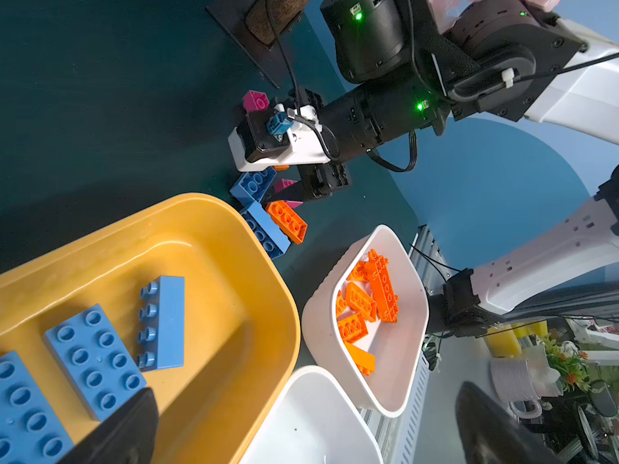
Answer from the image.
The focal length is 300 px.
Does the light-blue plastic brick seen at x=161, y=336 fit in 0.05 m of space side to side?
Yep.
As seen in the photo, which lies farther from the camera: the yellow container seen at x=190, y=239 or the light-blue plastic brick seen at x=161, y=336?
The yellow container.
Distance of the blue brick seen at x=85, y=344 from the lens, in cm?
About 19.2 cm.
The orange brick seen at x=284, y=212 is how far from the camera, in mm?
About 388 mm.
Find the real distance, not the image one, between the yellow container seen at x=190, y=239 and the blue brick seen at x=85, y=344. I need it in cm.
About 11.1 cm.
